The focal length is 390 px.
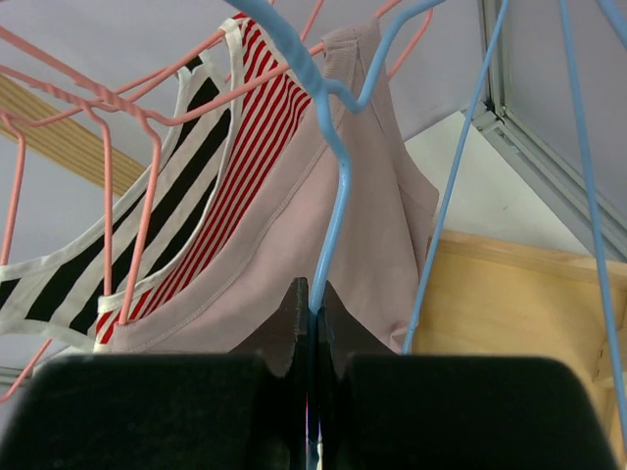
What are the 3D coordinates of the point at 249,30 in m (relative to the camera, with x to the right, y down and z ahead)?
(-0.051, -0.156, 0.285)

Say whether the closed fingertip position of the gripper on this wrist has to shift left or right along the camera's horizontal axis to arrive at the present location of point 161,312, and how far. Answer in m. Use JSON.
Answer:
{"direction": "left", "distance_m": 0.099}

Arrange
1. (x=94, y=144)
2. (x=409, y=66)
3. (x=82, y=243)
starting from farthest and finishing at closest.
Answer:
(x=409, y=66)
(x=94, y=144)
(x=82, y=243)

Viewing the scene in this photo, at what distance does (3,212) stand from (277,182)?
521mm

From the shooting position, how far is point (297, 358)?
3.05 inches

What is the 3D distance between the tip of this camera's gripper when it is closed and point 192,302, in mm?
139

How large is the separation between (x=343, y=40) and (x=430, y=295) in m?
0.426

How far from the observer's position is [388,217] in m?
0.358

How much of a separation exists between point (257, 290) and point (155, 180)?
0.361 feet

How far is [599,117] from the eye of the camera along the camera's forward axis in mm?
483

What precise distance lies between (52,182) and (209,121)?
309 millimetres

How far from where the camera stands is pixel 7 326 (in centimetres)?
29.9

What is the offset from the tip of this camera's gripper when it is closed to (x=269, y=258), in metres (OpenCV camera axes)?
(-0.033, -0.006, 0.133)

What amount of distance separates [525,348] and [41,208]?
719 mm

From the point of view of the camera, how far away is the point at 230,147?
0.995 ft

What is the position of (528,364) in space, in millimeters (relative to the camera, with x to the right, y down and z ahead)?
(19, 11, 34)

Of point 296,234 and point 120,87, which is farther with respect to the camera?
point 120,87

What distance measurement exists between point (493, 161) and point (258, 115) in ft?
1.528

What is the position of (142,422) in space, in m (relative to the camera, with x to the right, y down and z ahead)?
(-0.014, 0.015, 0.031)

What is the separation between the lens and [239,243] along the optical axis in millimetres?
268

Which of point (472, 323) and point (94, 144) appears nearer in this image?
point (94, 144)

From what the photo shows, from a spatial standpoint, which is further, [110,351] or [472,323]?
[472,323]

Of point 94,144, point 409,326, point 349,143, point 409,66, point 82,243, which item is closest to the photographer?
point 349,143

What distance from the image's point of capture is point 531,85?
23.46 inches

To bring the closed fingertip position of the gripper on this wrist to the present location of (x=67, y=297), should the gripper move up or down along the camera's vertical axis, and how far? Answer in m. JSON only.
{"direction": "down", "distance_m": 0.031}

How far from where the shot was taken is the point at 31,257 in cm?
64.2

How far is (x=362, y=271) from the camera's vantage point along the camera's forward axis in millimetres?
388
